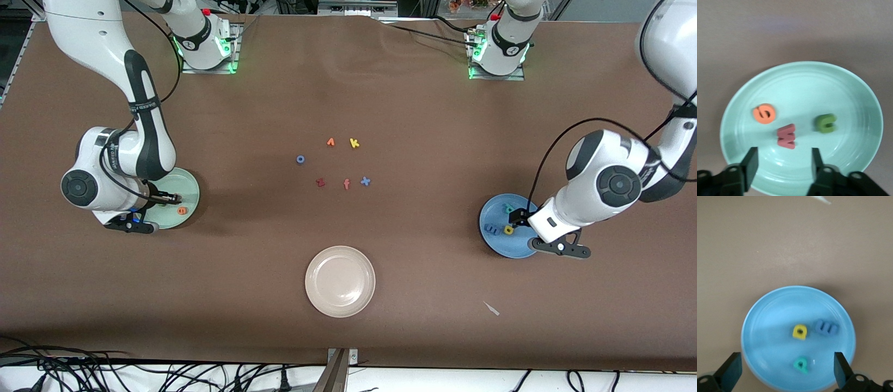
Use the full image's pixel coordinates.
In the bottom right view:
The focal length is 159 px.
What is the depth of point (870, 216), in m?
0.264
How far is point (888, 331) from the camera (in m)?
0.291
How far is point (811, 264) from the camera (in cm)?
28.0
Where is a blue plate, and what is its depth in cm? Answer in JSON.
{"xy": [760, 318], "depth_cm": 28.4}
